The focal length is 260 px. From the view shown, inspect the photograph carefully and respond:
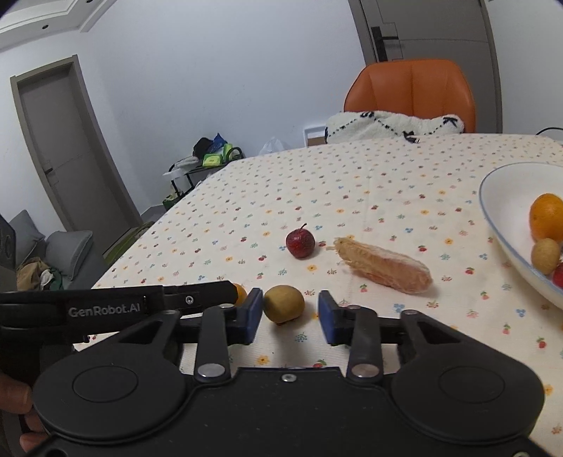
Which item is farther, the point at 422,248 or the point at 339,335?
the point at 422,248

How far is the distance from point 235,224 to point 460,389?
0.969 feet

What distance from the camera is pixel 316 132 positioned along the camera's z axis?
5.428ft

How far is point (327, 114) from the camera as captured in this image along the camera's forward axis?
1597mm

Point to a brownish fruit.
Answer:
(545, 256)

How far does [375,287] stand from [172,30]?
226.3cm

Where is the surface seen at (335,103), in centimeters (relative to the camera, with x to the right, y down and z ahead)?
(30.0, -83.2, 154.0)

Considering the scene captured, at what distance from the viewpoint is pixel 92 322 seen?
0.090 m

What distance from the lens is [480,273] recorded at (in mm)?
153

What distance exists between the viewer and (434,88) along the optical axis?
680 millimetres

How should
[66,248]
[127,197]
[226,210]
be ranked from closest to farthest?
1. [226,210]
2. [66,248]
3. [127,197]

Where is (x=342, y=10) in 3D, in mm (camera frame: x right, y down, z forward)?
(325, -1348, 1145)

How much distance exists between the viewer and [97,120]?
199.4 cm

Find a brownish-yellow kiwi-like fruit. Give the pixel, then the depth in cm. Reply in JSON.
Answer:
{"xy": [284, 304], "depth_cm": 15.4}

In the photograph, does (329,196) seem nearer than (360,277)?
No

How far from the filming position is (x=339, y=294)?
0.183 m

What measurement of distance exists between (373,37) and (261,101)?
87.8cm

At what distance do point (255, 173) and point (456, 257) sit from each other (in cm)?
36.6

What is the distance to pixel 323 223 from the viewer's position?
0.268 metres
